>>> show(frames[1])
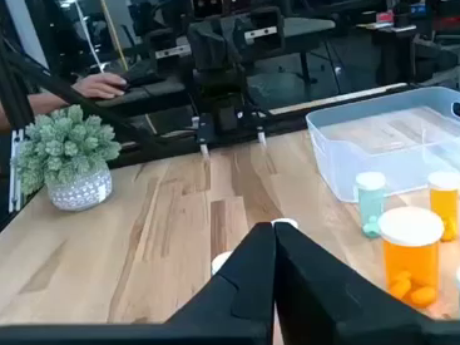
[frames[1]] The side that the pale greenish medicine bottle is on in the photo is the right.
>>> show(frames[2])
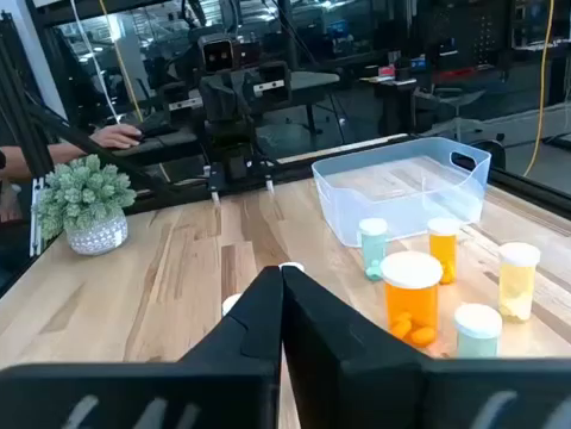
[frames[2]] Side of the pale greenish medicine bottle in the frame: right.
